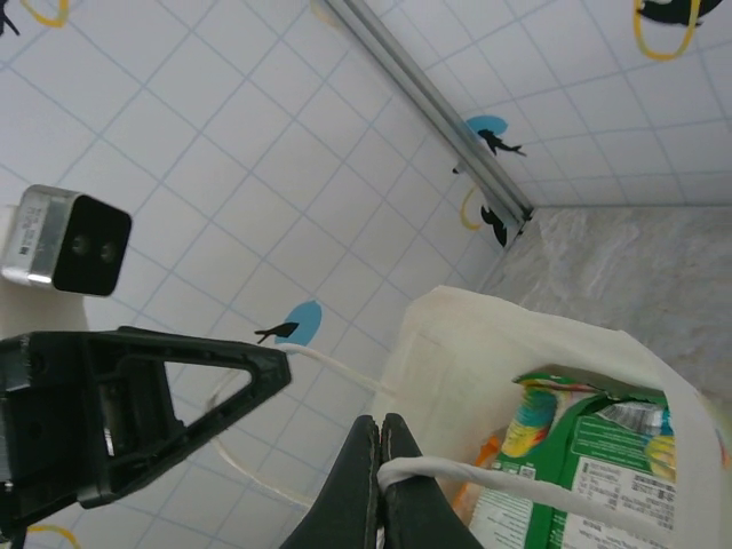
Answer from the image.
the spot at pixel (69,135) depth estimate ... 48 centimeters
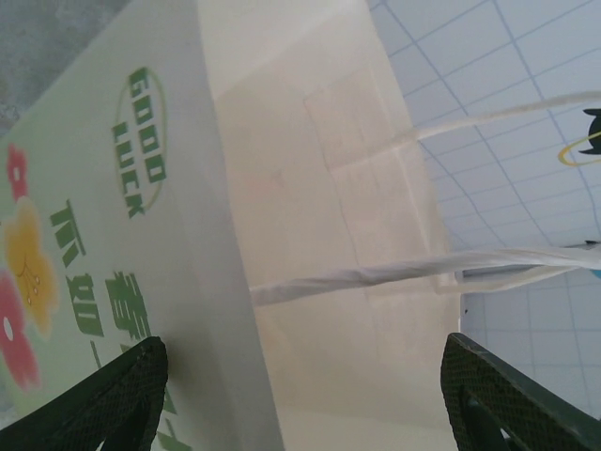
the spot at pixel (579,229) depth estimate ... 72 centimeters
